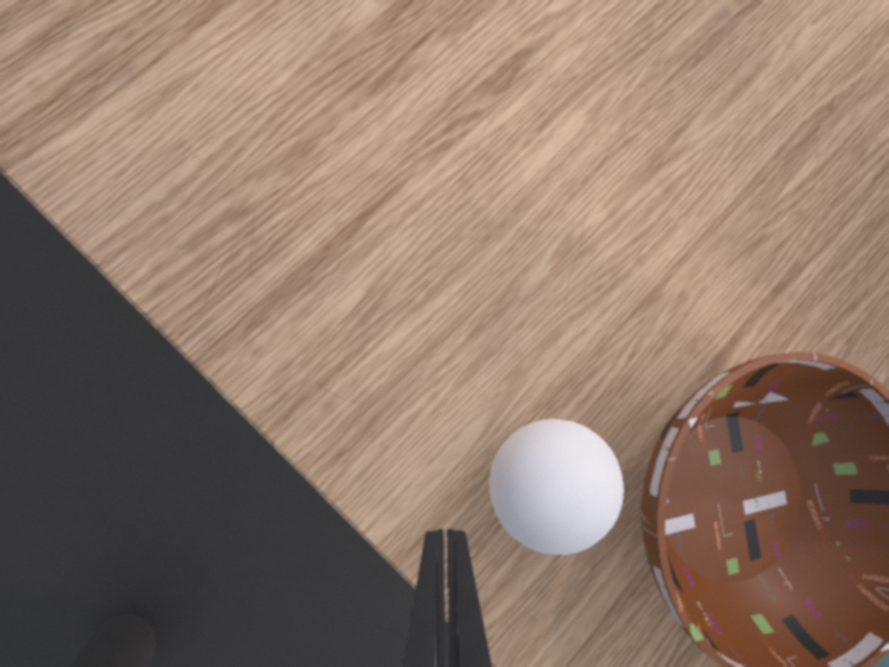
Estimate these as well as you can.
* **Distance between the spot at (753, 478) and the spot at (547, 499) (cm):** 16
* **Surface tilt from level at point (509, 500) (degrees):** 67
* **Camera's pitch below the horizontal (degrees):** 76
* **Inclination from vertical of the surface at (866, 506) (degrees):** 33
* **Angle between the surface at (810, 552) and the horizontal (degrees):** 44
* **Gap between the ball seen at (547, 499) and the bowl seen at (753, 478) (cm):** 1
